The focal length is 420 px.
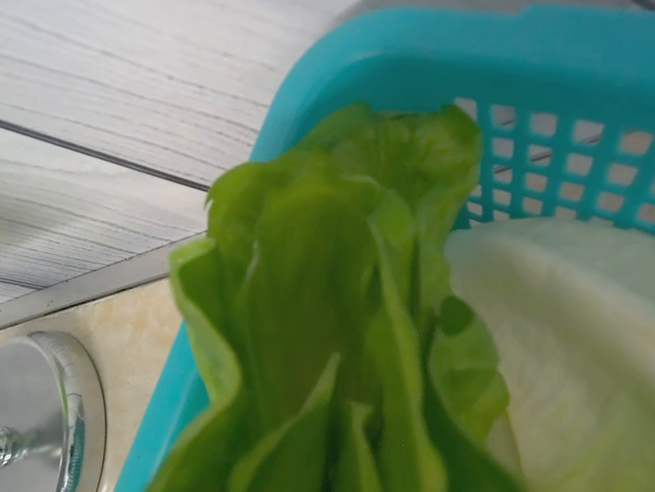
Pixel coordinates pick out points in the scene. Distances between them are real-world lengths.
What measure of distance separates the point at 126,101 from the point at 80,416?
0.655 feet

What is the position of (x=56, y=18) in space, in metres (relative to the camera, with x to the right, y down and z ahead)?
(-0.086, -0.067, 0.134)

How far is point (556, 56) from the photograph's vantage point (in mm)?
92

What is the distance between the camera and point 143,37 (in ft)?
0.46

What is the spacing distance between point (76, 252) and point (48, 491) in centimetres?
13.7

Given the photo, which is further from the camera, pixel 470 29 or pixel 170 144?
pixel 170 144

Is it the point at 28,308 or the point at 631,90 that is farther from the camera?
the point at 28,308

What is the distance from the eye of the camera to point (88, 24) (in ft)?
0.45

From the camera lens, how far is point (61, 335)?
306 mm

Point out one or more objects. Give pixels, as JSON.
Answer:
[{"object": "cabbage", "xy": [325, 301]}]

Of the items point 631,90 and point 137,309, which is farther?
point 137,309

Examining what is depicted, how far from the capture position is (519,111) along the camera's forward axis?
0.11 metres

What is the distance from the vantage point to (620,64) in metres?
0.09

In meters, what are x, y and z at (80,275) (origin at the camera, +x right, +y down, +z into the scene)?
(-0.183, 0.020, 0.315)

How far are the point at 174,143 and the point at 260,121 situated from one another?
0.141ft

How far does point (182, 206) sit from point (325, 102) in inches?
5.79

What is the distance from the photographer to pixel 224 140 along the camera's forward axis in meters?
0.19

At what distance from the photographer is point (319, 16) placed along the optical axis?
0.14 m
